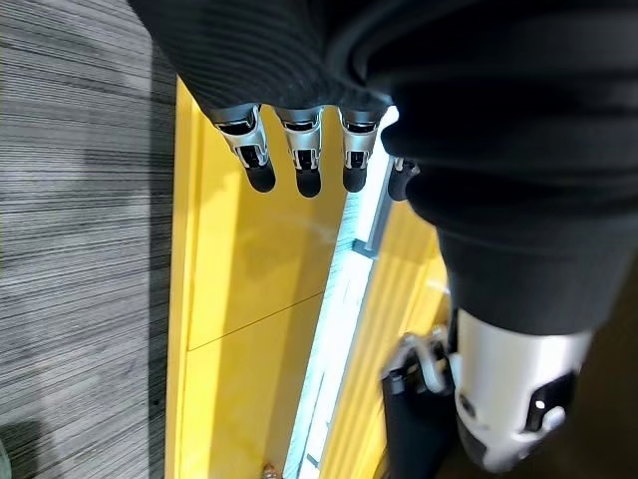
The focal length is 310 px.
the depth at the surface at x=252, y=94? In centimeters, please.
~8.5 cm
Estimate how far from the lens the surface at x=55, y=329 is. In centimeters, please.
~56.5 cm
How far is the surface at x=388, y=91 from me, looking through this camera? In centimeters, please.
~6.3 cm
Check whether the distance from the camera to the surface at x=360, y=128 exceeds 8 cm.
Yes
